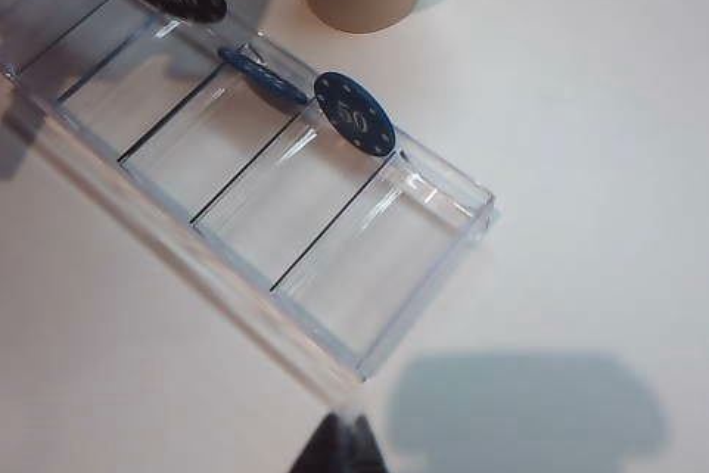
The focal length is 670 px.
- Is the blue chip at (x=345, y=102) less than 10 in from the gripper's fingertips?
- Yes.
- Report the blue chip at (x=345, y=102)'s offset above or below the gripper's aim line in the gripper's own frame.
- 1.1 in down.
